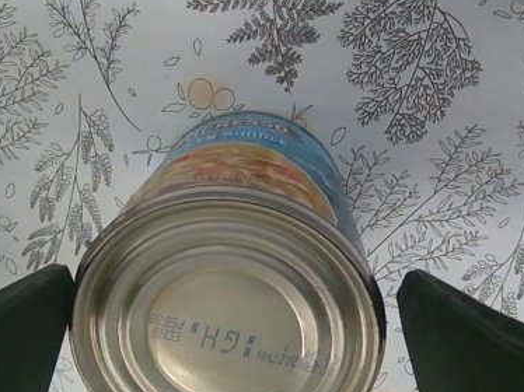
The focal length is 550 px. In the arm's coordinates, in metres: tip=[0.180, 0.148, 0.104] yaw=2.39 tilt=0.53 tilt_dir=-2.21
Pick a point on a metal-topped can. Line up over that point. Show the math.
Metal-topped can: pixel (229, 325)
Going straight down, the gripper lands at: (229, 281)
Offset right in the image ≈ 0.000 m
Offset up in the image ≈ -0.008 m
Image right, in the arm's axes = (cos(yaw), sin(yaw)) = (cos(2.39), sin(2.39)) = (-0.731, 0.683)
Image up, in the arm's axes = (-sin(yaw), cos(yaw)) = (-0.683, -0.731)
Move = offset right × image right + offset up × image up = 0.000 × (-0.731, 0.683) + (-0.008) × (-0.683, -0.731) = (0.005, 0.006) m
Goal = tip + move = (0.180, 0.148) + (0.005, 0.006) = (0.185, 0.154) m
Length of the move = √(0.005² + 0.006²) = 0.008 m
Already lined up (within 0.02 m)? 0.008 < 0.02, so yes
